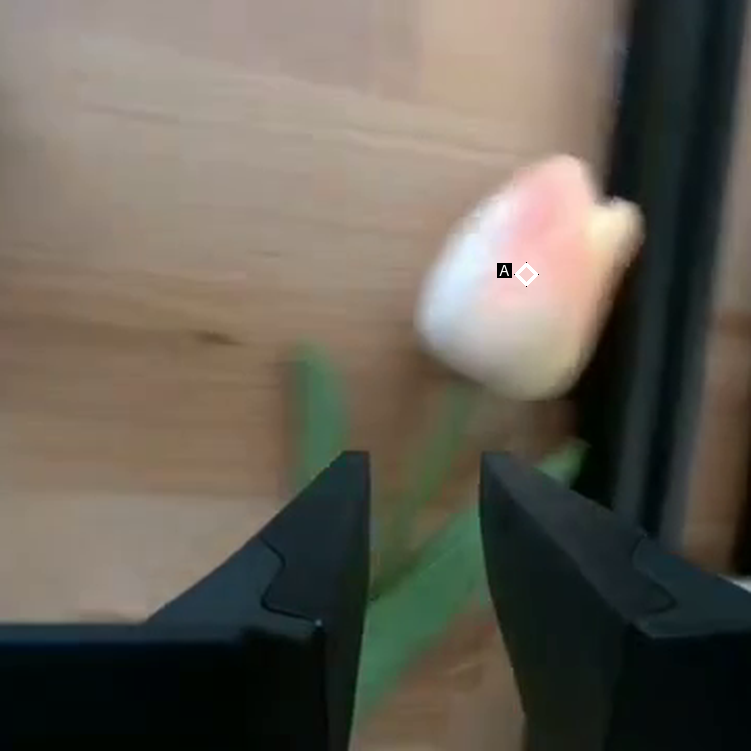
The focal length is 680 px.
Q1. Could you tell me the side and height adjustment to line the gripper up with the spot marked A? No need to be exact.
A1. 0.02 meters right, 0.03 meters up

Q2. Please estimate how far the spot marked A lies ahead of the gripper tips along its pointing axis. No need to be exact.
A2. 0.03 meters

